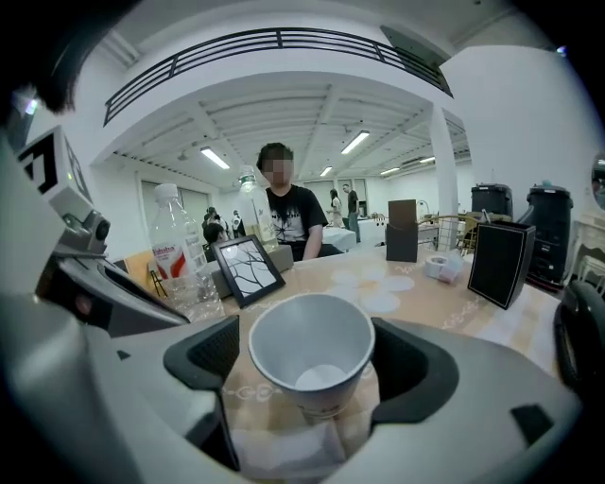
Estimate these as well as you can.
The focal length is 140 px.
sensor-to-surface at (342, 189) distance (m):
4.47
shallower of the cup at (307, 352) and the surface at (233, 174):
cup at (307, 352)
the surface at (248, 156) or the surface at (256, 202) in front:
surface at (256, 202)
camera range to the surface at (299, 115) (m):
1.95
